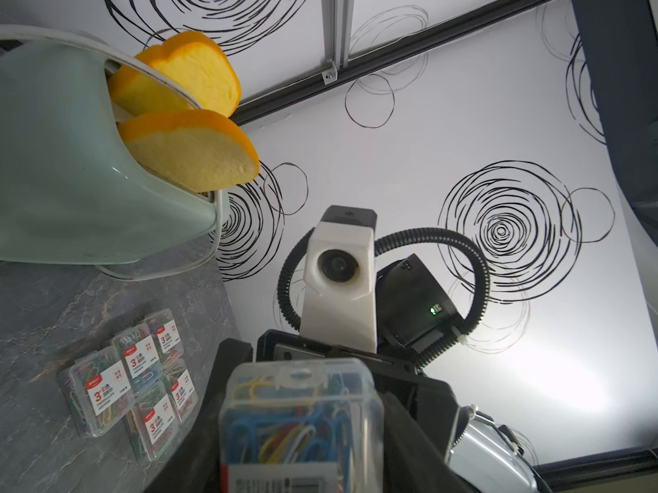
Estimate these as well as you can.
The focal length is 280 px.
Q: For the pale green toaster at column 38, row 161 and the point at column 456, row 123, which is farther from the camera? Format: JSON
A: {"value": "point at column 456, row 123"}
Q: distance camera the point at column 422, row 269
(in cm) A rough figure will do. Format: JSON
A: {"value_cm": 23}
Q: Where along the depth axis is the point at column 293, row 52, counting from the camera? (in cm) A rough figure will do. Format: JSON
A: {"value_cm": 58}
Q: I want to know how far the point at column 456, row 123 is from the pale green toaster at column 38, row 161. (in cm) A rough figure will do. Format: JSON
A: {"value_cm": 77}
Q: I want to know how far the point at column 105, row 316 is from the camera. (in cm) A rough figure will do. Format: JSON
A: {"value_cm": 31}
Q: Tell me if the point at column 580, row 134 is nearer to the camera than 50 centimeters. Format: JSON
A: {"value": false}
